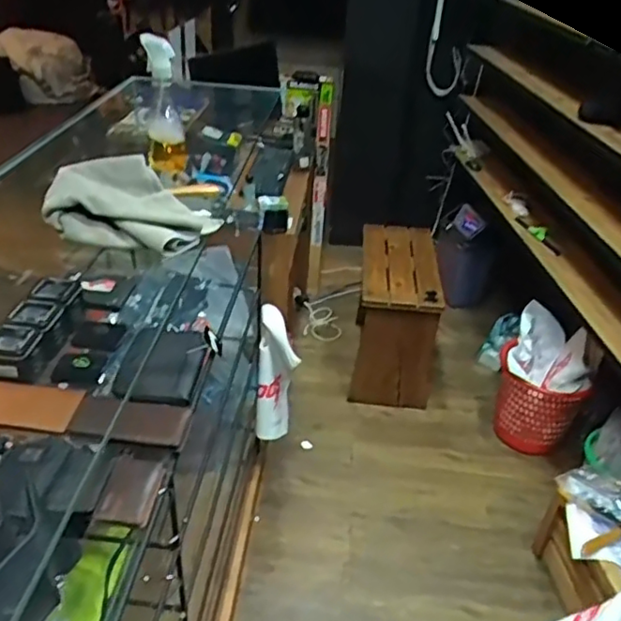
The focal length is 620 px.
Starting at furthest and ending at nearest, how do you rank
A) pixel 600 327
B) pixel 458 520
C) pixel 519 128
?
1. pixel 519 128
2. pixel 458 520
3. pixel 600 327

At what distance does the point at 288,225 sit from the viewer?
5.968 feet

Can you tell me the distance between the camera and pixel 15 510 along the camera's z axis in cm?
75.6

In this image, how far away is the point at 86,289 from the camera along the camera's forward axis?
47.27 inches

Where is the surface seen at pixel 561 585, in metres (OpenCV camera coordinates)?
(0.691, 0.759, 1.720)

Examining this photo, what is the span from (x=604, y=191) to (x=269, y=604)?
1.381 metres

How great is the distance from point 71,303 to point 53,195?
354 mm

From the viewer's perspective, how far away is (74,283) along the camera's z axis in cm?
113.7

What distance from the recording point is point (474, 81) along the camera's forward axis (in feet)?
7.678

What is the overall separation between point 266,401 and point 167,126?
36.80 inches

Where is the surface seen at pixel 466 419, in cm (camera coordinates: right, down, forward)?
(57.0, 39.9, 227.8)

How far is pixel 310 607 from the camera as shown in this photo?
1656 millimetres

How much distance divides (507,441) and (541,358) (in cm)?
33.0

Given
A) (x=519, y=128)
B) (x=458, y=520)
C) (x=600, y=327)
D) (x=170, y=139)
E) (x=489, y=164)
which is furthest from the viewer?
(x=489, y=164)

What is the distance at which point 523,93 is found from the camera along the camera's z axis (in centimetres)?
182.4

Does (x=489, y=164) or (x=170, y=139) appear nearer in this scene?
(x=170, y=139)

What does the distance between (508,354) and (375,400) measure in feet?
1.763

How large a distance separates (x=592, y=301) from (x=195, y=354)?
1.195 m

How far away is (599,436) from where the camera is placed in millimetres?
1767

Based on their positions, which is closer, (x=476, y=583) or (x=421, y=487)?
(x=476, y=583)

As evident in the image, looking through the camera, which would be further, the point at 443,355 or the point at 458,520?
the point at 443,355

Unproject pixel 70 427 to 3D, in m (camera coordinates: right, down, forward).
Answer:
(-0.367, 0.179, 0.956)

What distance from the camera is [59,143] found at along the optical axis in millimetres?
2092
